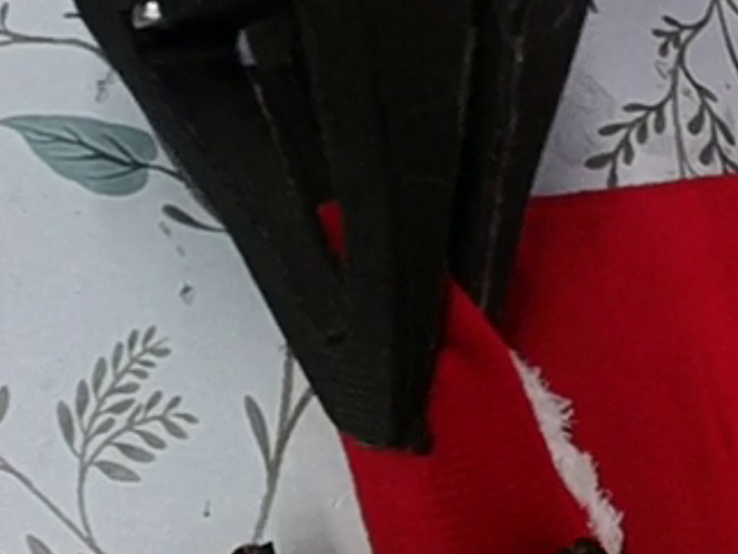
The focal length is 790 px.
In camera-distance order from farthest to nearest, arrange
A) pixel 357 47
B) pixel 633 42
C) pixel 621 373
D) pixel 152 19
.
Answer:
pixel 633 42 → pixel 621 373 → pixel 152 19 → pixel 357 47

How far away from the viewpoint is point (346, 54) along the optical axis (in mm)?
72

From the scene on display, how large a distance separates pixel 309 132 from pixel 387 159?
0.04m

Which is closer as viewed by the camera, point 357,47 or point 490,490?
point 357,47

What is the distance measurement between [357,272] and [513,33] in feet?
0.11

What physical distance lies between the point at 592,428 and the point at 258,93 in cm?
7.4

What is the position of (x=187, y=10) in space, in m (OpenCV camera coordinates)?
(-0.024, -0.034, 0.095)

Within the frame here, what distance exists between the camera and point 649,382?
12.4 centimetres

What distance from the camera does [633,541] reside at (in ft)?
0.38

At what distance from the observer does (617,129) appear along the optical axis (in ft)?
0.49

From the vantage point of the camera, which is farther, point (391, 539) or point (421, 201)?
point (391, 539)

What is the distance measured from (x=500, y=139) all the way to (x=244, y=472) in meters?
0.07

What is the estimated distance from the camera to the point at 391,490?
0.11 m

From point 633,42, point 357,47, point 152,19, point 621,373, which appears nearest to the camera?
point 357,47

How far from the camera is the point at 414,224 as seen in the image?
0.279 feet

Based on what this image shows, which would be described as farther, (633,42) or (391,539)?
(633,42)

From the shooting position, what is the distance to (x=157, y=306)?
0.418ft

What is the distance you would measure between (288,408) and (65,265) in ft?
0.15

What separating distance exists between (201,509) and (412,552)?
0.03 m

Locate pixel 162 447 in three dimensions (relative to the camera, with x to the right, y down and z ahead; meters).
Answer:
(-0.032, 0.027, 0.119)

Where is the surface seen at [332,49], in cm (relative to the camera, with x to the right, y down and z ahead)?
(-0.4, -2.2, 7.3)

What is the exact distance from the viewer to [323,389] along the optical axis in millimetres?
107

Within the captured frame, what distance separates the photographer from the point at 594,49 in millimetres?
158
